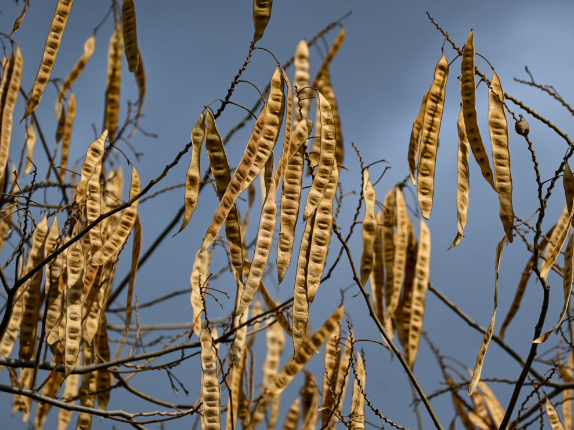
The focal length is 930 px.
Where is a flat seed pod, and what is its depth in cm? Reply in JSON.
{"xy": [221, 189], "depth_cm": 98.7}
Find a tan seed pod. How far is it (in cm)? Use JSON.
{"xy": [501, 153], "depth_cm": 101.2}
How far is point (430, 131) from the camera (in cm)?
107.3
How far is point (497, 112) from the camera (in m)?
1.03
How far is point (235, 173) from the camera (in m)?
0.96
